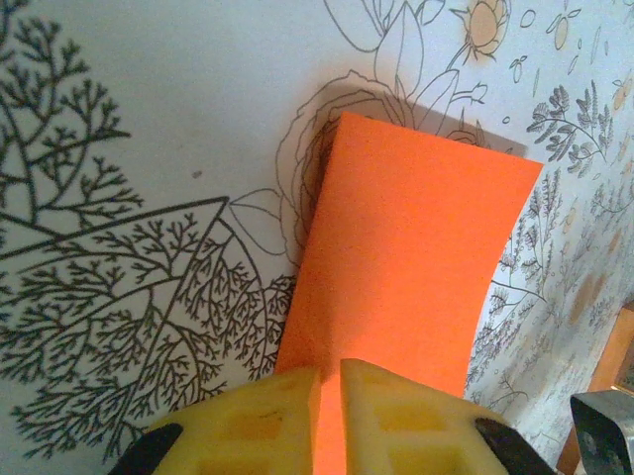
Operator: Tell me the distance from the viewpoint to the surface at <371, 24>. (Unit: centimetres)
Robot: It's roughly 7.2 cm from the lens.
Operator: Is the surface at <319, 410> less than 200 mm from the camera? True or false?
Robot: true
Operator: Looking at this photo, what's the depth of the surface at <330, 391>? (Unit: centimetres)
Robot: 9.7 cm, roughly.
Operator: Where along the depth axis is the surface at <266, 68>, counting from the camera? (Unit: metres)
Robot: Depth: 0.061 m.
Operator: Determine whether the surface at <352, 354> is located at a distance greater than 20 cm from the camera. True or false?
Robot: false
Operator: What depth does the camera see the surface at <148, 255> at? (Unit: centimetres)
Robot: Approximately 5.8 cm.
